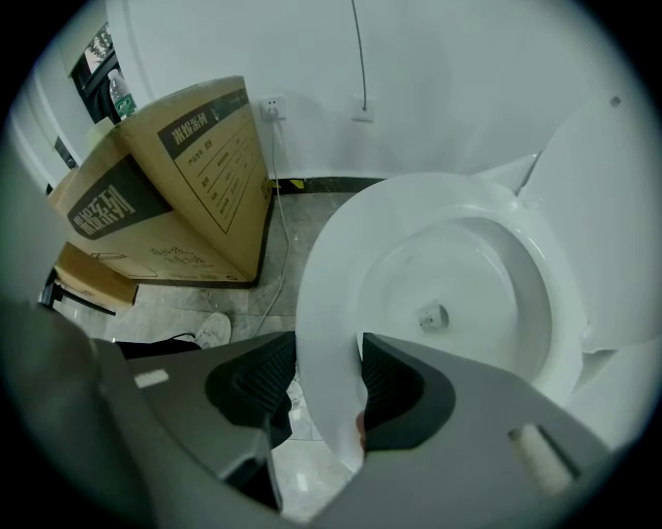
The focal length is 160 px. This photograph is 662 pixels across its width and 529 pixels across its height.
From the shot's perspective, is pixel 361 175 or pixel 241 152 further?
pixel 361 175

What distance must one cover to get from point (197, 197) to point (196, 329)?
49.2 centimetres

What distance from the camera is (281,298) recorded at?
519mm

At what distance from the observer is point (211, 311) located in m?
0.470

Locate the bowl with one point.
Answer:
[459, 262]

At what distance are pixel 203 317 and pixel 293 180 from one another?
69.4 centimetres

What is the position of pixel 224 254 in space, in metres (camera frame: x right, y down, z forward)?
(-0.249, -0.015, 0.325)

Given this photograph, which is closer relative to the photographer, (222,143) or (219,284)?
(222,143)

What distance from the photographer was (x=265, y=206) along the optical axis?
1.928 ft

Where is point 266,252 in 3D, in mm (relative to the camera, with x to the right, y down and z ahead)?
(-260, -34, 597)

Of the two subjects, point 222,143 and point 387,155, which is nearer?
point 222,143

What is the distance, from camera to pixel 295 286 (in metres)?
0.540

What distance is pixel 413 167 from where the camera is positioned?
2.144 feet

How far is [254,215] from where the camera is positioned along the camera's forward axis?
1.596 ft

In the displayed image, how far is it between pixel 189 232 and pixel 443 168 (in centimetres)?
102.9

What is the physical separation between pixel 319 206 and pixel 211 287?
1.900 ft

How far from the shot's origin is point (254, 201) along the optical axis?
0.479 m

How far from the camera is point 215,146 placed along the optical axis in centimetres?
23.4
